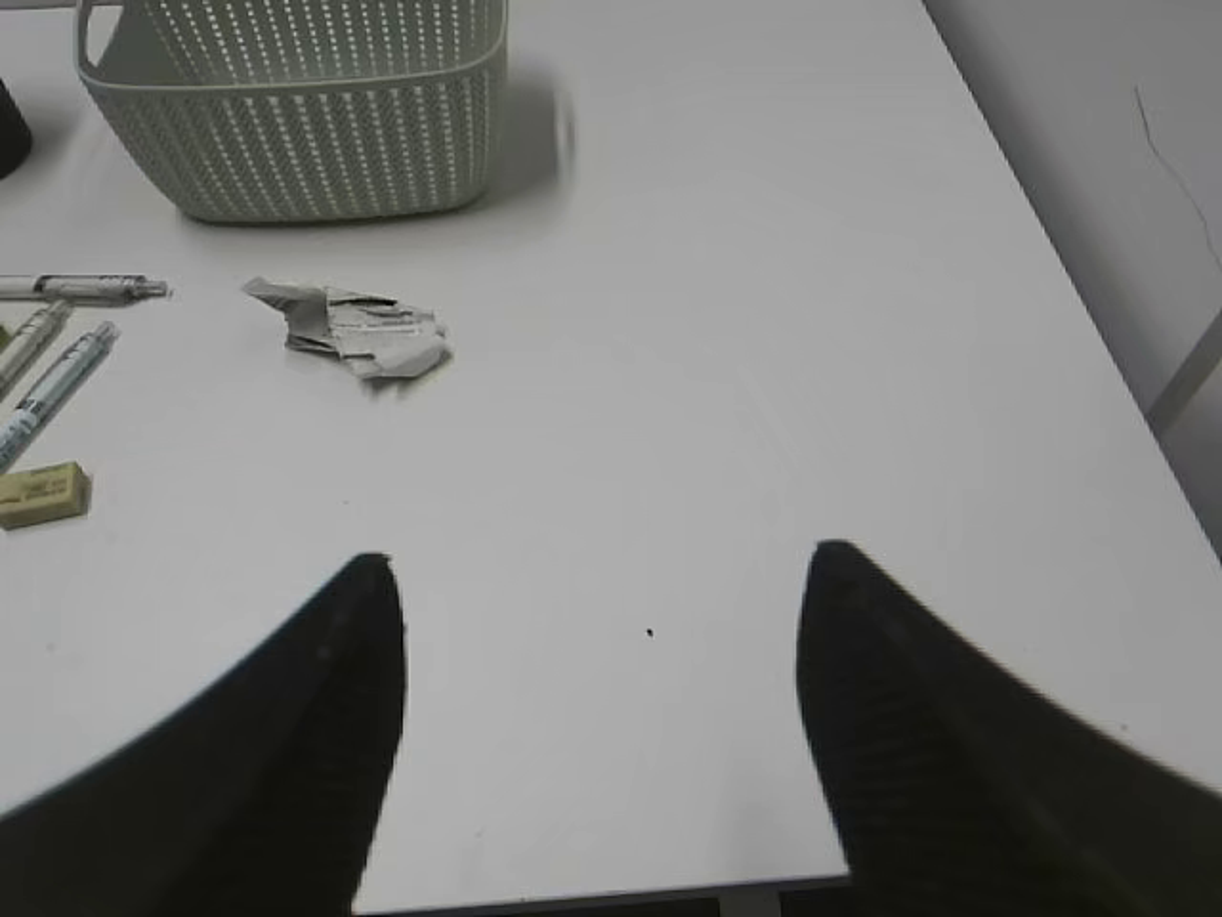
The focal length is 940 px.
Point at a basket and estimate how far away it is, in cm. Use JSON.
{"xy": [260, 109], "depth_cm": 43.9}
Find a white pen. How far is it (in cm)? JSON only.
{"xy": [41, 329], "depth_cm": 45.1}
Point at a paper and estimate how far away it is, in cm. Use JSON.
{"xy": [384, 339], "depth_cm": 43.7}
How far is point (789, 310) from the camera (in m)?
0.46
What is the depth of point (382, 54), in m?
0.57
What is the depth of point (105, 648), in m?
0.36
